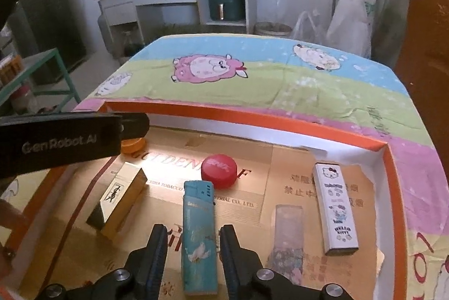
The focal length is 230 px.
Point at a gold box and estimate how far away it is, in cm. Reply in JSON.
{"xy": [122, 199], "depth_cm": 16.6}
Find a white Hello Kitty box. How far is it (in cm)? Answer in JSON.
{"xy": [336, 207], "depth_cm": 14.5}
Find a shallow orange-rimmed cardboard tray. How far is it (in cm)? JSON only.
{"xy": [237, 120], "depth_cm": 20.4}
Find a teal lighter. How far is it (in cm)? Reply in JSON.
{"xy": [200, 244], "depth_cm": 14.4}
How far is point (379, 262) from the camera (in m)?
0.120
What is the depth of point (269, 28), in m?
1.401
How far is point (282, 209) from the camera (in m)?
0.142
